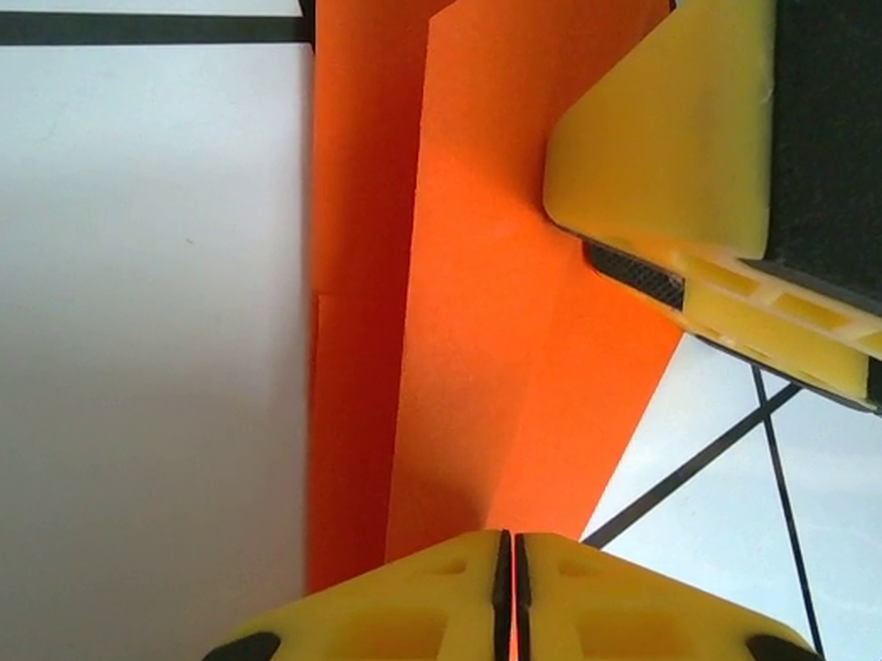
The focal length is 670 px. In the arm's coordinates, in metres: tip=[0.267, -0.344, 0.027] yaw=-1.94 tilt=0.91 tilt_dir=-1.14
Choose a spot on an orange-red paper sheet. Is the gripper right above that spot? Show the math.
Orange-red paper sheet: pixel (467, 331)
Spot straight below the gripper: (436, 543)
Offset right in the image ≈ -0.003 m
Offset up in the image ≈ 0.033 m
Image right, in the arm's axes = (cos(yaw), sin(yaw)) = (cos(-1.94), sin(-1.94)) = (-0.361, -0.933)
Image up, in the arm's axes = (-sin(yaw), cos(yaw)) = (0.933, -0.361)
Move = offset right * image right + offset up * image up = -0.003 * (-0.361, -0.933) + 0.033 * (0.933, -0.361) = (0.032, -0.009) m
Goal = tip + move = (0.267, -0.344) + (0.032, -0.009) = (0.299, -0.353) m
Length of the move = sqrt(0.032^2 + (-0.009)^2) = 0.033 m
Lined up (within 0.02 m)? 0.033 >= 0.02, so no
